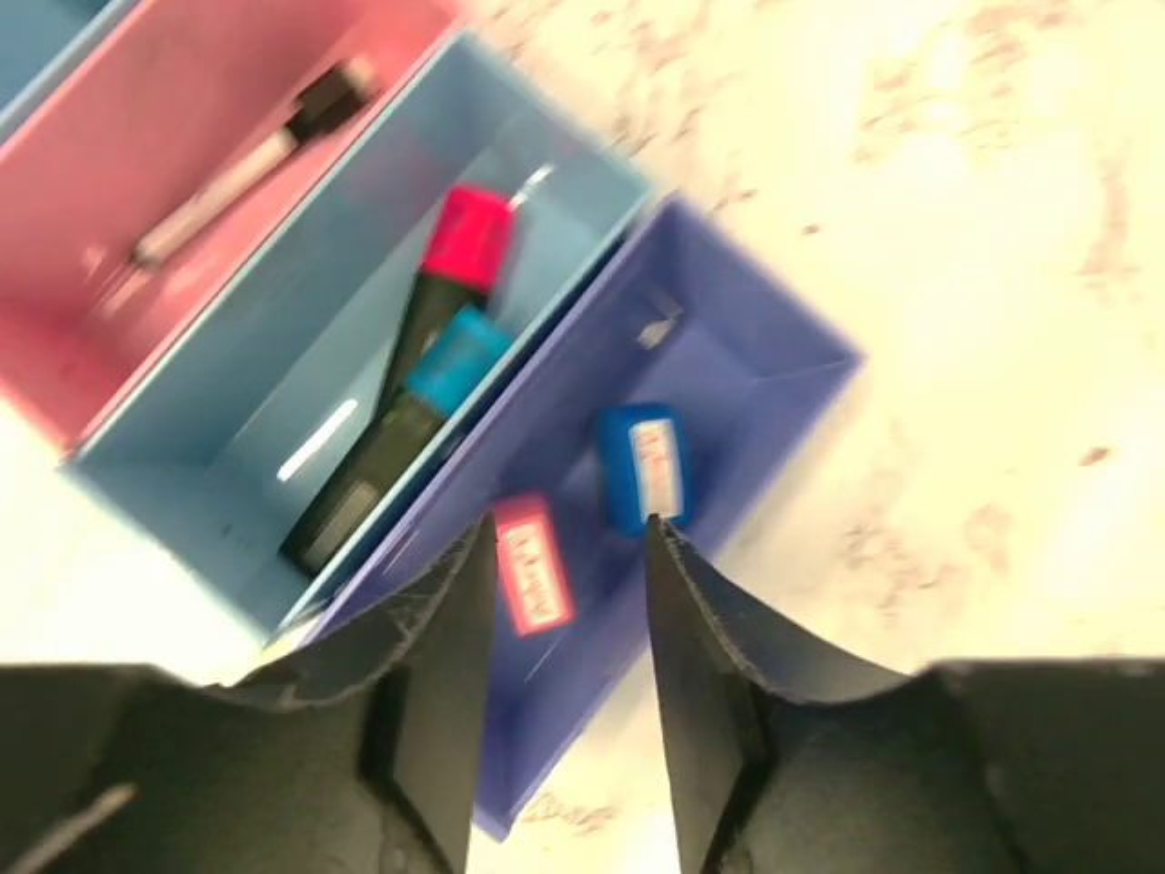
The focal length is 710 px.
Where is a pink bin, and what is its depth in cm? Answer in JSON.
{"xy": [192, 81], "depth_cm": 23.0}
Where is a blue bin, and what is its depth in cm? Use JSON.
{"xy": [277, 368], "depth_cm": 25.1}
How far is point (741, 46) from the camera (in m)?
0.28
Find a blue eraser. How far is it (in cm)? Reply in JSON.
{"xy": [641, 437], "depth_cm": 21.2}
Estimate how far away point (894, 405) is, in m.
0.27
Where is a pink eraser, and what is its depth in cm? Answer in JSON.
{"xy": [536, 587], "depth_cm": 20.7}
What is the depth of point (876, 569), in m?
0.27
